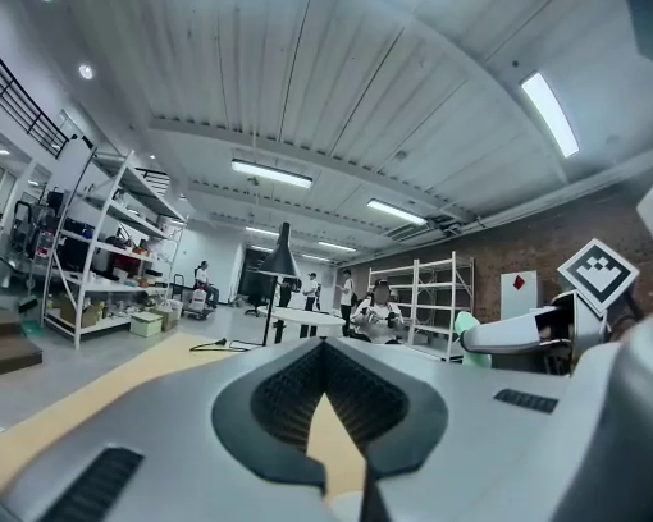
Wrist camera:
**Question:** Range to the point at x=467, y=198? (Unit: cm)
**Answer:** approximately 295.5 centimetres

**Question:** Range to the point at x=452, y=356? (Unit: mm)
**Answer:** approximately 2968 millimetres

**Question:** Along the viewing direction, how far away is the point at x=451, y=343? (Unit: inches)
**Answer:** approximately 114.5 inches

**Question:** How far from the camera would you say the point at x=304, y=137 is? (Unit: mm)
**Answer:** approximately 2258 millimetres

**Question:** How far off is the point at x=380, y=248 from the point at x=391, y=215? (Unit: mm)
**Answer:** approximately 1496 millimetres

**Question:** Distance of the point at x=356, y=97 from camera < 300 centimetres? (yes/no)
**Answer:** yes

